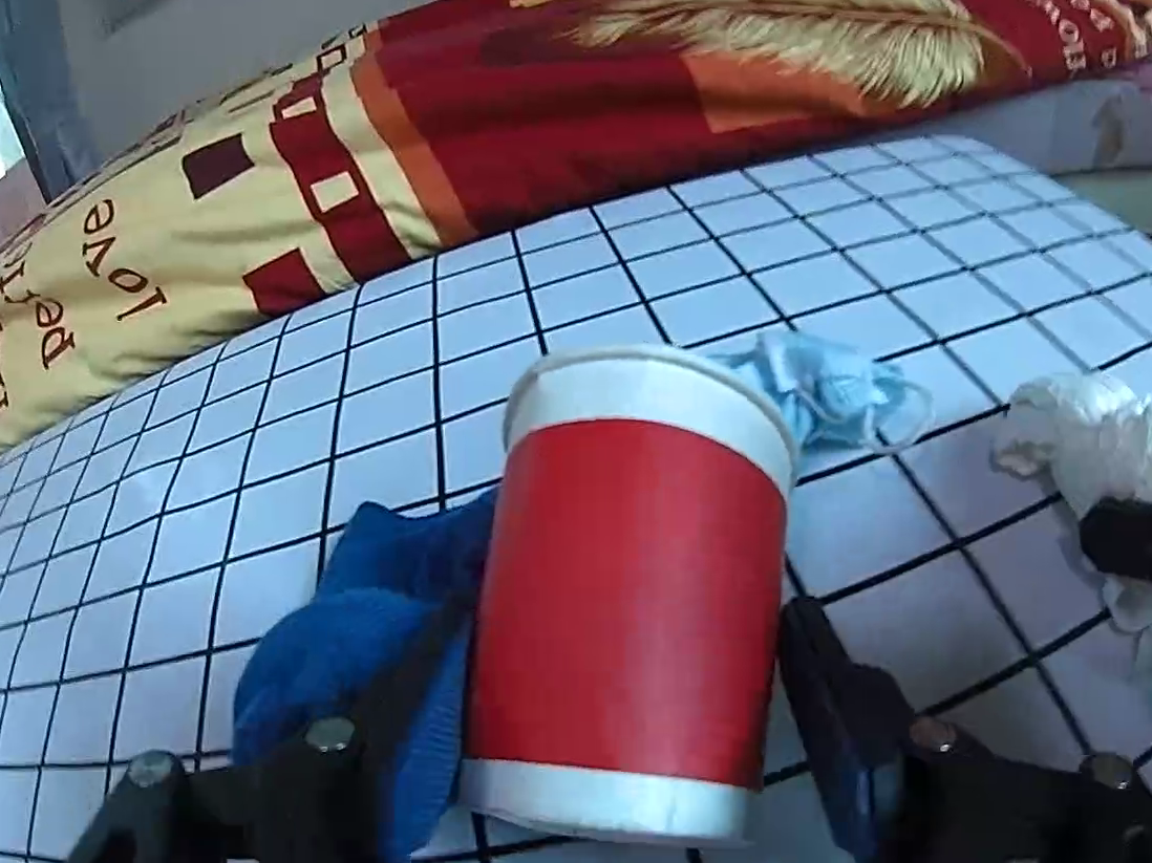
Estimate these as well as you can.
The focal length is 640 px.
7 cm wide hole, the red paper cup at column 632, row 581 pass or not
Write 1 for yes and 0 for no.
1
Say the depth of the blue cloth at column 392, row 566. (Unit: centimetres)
17.1
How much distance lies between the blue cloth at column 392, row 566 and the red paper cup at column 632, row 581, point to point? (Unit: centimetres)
10.3
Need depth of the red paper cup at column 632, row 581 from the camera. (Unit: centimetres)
9.4
